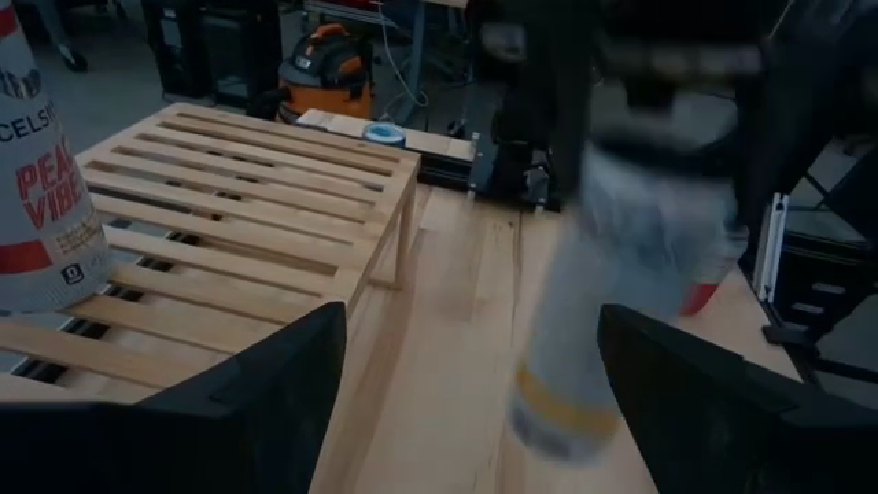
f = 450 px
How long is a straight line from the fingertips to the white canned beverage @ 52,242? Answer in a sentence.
The white canned beverage @ 52,242 sits 220 mm from the gripper's fingertips.
